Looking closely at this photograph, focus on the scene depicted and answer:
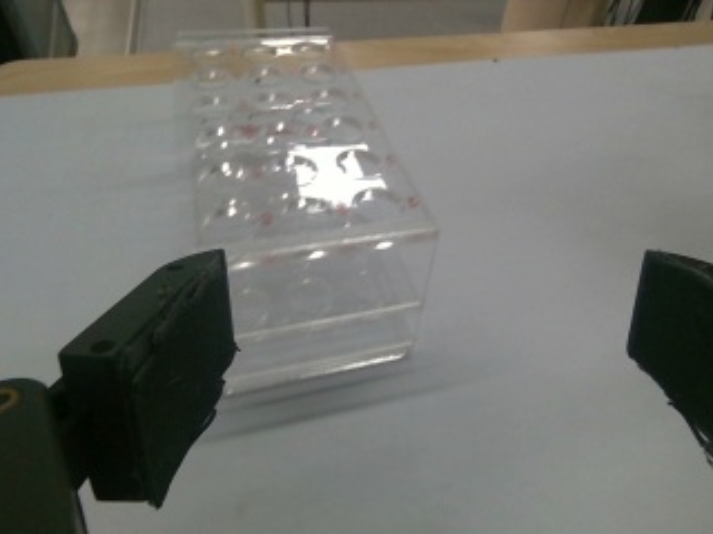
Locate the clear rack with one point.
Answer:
(299, 210)

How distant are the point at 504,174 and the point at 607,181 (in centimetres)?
6.6

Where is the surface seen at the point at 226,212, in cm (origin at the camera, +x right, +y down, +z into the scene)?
(-4.0, -1.7, 15.3)

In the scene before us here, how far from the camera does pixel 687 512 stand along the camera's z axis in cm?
16.2

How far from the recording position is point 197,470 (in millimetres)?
168

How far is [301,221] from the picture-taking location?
15.3cm

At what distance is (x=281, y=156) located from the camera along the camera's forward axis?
0.579ft

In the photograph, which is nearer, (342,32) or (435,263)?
(435,263)

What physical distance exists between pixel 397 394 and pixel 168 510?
8.8 cm

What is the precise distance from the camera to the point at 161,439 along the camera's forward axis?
0.072m

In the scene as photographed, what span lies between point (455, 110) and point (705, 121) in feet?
0.637

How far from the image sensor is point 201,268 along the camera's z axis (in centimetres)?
8.8

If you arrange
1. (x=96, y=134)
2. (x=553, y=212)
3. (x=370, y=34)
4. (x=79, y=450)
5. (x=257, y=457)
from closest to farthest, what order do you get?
1. (x=79, y=450)
2. (x=257, y=457)
3. (x=553, y=212)
4. (x=96, y=134)
5. (x=370, y=34)

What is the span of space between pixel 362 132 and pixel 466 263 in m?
0.090

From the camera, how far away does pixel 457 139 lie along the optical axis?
31.8 centimetres

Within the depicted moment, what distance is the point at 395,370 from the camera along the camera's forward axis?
19.8cm

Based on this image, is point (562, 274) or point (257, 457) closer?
point (257, 457)

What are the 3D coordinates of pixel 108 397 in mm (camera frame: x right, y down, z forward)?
(-33, 17, 65)
